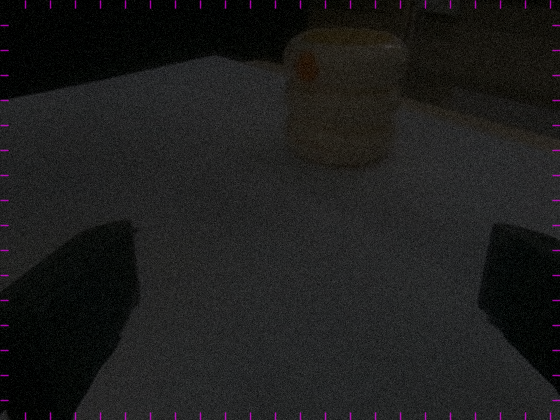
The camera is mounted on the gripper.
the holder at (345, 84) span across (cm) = 9.7
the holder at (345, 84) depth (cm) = 28.9
